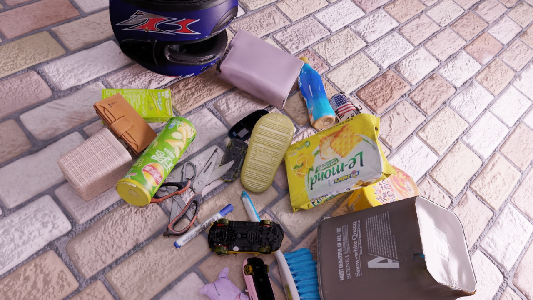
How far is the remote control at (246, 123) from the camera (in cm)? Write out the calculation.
Opposite edges: (231, 138), (265, 109)
True size parallel to the image plane ≈ 11.2 cm
Apparent size = sqrt((265 - 231)^2 + (138 - 109)^2) = 45 px
Focal length ≈ 380 px
Depth = focal length * true size / apparent size = 380 * 11.2 / 45 = 94.6 cm
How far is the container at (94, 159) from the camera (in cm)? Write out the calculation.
Opposite edges: (70, 183), (124, 147)
True size parallel to the image plane ≈ 13.1 cm
Apparent size = sqrt((124 - 70)^2 + (183 - 147)^2) = 65 px
Depth = focal length * true size / apparent size = 380 * 13.1 / 65 = 76.6 cm
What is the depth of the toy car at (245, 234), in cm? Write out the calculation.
Opposite edges: (207, 236), (283, 236)
True size parallel to the image plane ≈ 15.2 cm
Apparent size = 283 - 207 = 76 px
Depth = focal length * true size / apparent size = 380 * 15.2 / 76 = 76.0 cm
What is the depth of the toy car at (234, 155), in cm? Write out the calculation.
Opposite edges: (239, 139), (225, 181)
True size parallel to the image plane ≈ 10.3 cm
Apparent size = sqrt((239 - 225)^2 + (181 - 139)^2) = 44 px
Depth = focal length * true size / apparent size = 380 * 10.3 / 44 = 89.0 cm
